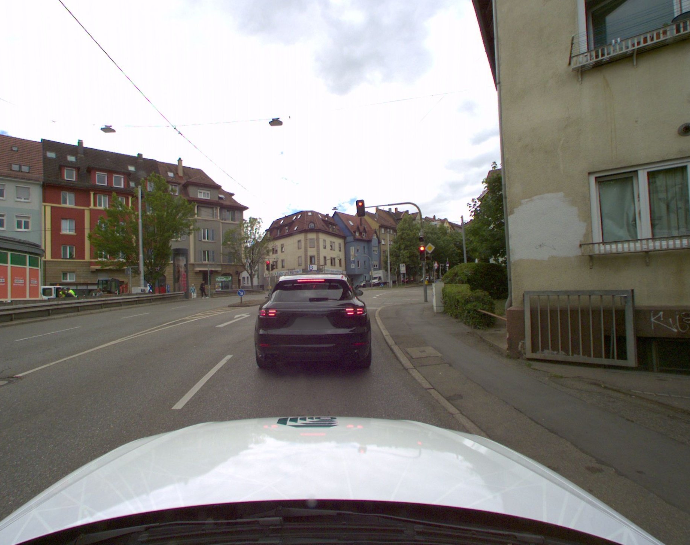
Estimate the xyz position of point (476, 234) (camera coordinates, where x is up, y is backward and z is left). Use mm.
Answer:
(1726, -17890, -5944)

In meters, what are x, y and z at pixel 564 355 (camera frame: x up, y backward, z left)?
(-1.30, -6.19, -3.39)

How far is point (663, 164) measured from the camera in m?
5.96

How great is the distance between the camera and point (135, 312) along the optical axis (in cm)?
1819

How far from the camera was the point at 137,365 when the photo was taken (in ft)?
20.2

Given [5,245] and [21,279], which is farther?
[21,279]

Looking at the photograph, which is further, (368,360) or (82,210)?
(82,210)

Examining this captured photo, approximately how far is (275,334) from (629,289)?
527 centimetres

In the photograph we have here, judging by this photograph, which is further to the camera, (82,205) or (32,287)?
(82,205)

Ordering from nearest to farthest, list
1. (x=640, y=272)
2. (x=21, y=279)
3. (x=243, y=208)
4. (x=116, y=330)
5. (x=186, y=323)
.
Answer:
(x=640, y=272) → (x=116, y=330) → (x=186, y=323) → (x=21, y=279) → (x=243, y=208)

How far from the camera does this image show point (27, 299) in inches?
634

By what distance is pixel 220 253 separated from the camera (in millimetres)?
51031

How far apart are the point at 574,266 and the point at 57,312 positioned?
1970 cm

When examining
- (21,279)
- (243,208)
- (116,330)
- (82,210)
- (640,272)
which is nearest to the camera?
(640,272)

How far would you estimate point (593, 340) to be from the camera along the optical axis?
6120 mm

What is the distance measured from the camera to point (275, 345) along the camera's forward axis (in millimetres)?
5612

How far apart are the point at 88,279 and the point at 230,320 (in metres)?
39.8

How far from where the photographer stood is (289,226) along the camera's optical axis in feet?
241

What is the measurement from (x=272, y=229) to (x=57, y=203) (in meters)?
42.6

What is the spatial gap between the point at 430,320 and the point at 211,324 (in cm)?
712

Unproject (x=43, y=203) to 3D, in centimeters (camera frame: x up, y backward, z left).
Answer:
(809, -3901, 3573)

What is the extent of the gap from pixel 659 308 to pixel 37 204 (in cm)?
5278

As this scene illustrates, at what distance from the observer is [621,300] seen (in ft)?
19.3
